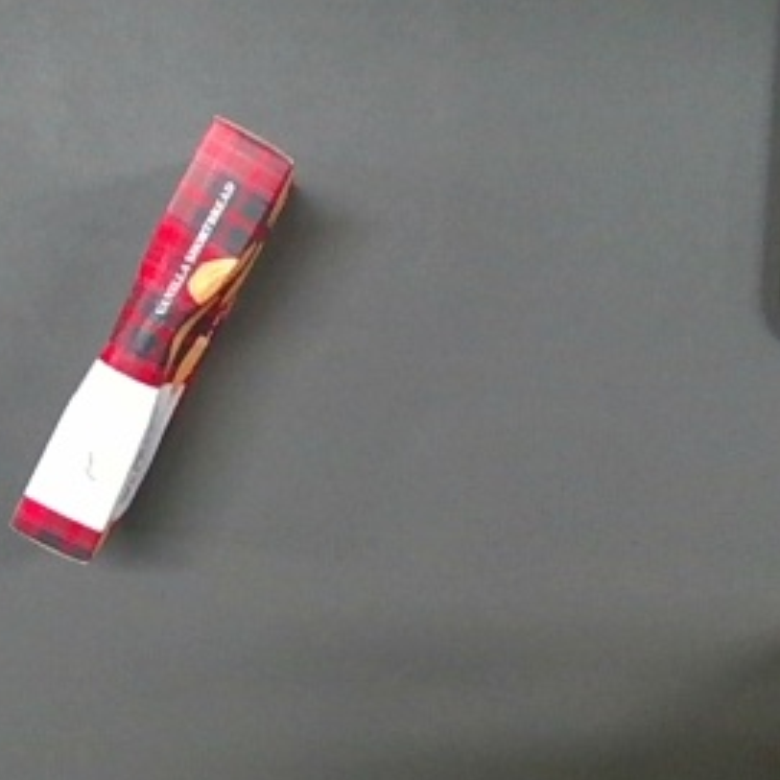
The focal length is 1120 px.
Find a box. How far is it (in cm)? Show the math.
Location: (156, 338)
Opposite edges: (49, 549), (259, 139)
Size in pixels = sqrt((259 - 49)^2 + (549 - 139)^2) = 461 px
Actual size: about 21.2 cm
Distance from the camera = focal length * actual size / size in pixels = 1120 * 21.2 / 461 = 51.5 cm
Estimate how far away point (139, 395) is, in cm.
51.8
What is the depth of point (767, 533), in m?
0.634
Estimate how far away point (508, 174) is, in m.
0.596
